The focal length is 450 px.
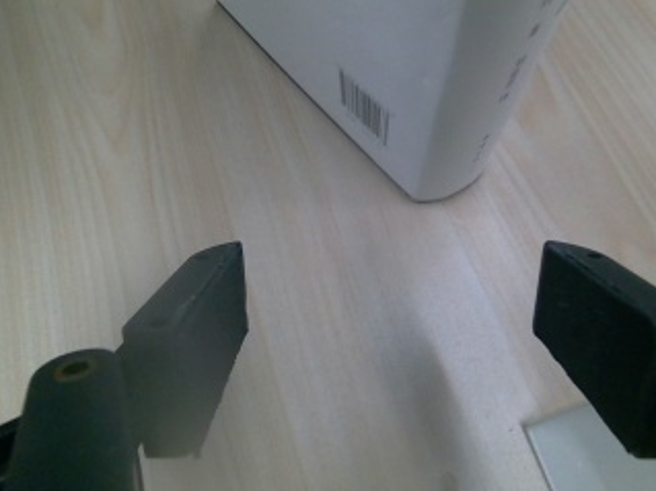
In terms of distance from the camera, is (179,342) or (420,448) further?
(420,448)

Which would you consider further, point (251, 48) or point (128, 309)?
point (251, 48)

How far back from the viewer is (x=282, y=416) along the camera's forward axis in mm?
152

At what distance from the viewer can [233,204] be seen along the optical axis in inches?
7.23

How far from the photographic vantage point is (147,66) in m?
0.213

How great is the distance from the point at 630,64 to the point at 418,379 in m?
0.177

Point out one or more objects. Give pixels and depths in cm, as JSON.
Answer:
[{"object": "book", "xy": [399, 91], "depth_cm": 13.3}]

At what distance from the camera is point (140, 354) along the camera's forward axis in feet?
0.220

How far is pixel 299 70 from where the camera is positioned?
7.40 inches

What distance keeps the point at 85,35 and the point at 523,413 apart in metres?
0.254

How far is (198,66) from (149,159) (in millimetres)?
53

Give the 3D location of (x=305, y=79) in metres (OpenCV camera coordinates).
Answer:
(-0.009, -0.070, 0.188)

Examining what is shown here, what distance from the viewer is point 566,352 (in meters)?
0.086

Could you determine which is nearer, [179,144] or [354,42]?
[354,42]

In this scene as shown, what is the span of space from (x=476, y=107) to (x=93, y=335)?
0.151 metres

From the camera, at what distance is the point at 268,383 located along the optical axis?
157 mm

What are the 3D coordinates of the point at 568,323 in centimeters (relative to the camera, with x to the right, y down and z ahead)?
(4.7, 1.5, 8.5)

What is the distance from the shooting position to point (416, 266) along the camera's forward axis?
0.169 meters
